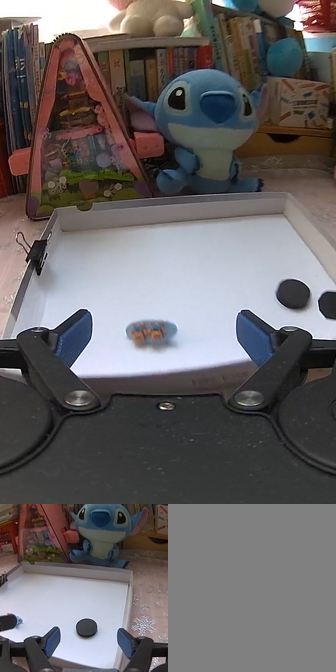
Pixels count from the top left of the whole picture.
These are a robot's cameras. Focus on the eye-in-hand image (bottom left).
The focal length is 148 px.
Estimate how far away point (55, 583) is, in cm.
33.8
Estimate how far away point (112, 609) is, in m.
0.26
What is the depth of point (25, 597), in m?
0.30
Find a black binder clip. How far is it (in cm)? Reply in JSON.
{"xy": [1, 580], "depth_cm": 31.3}
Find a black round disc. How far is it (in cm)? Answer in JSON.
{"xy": [86, 628], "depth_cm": 22.4}
